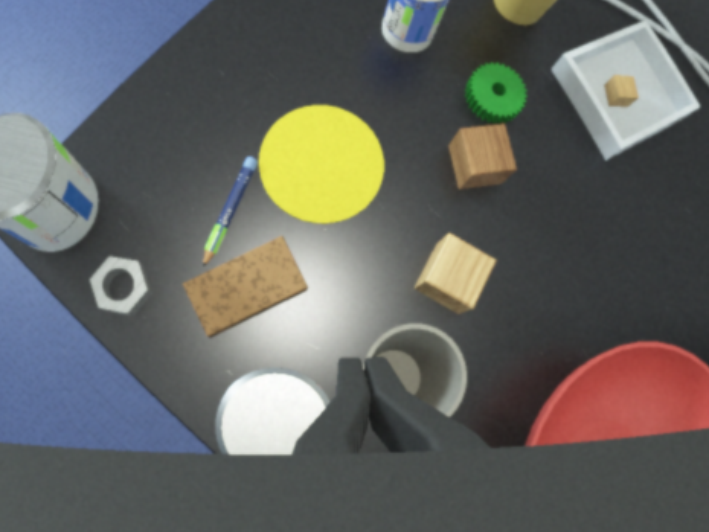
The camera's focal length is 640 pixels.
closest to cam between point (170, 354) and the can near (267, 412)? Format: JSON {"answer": "can near (267, 412)"}
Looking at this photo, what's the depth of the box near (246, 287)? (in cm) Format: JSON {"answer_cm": 44.6}
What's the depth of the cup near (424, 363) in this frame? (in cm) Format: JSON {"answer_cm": 45.4}
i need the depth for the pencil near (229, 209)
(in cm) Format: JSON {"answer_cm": 46.8}
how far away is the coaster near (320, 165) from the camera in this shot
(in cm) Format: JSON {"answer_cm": 48.8}
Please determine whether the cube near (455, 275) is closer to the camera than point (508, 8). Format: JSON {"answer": true}
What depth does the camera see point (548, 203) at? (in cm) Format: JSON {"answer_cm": 50.9}
